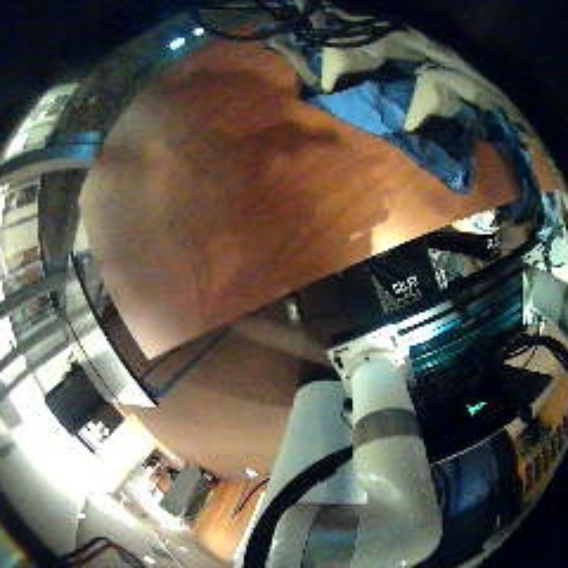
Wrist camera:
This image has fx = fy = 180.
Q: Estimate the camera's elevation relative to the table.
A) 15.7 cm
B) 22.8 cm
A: B) 22.8 cm
